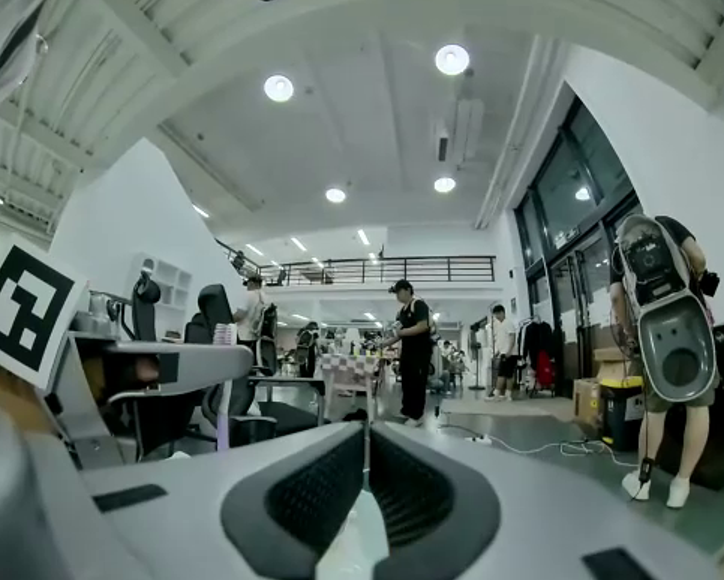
camera-to-spot at (456, 414) distance: 274cm.
viewer distance to the spot at (555, 328): 342cm.
the spot at (333, 147) → the spot at (538, 312) length: 614cm.
the spot at (463, 288) depth: 598cm.
depth to the spot at (333, 147): 521cm.
depth to the spot at (567, 295): 320cm.
the spot at (475, 206) range from camera: 633cm.
the spot at (538, 312) depth (from camera): 415cm.
